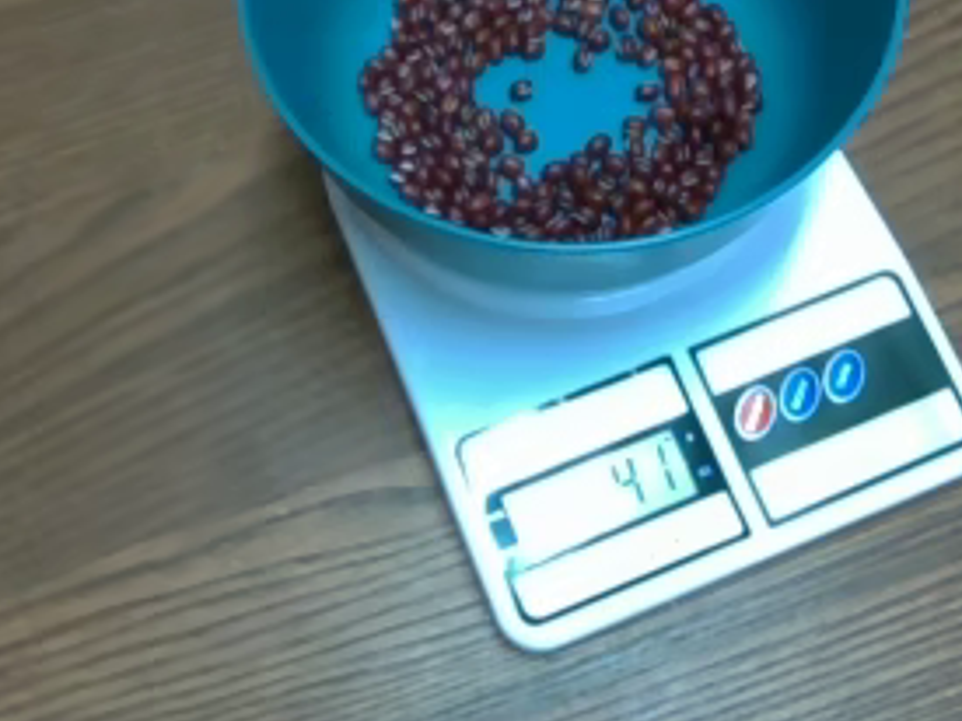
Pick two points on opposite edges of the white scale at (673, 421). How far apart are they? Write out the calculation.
Real size ≈ 15.0 cm
Edge pixels: (421, 424), (889, 237)
Size in the image = √((889 − 421)² + (424 − 237)²) = 504 px
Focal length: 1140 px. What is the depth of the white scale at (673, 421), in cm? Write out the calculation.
Distance = focal length × real size / size in the image = 1140 × 15.0 / 504 = 33.9 cm
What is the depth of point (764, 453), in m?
0.322
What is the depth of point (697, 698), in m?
0.314
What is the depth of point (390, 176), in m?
0.327
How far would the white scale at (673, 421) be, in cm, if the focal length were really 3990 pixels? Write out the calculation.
Distance = focal length × real size / size in the image = 3990 × 15.0 / 504 = 118.8 cm
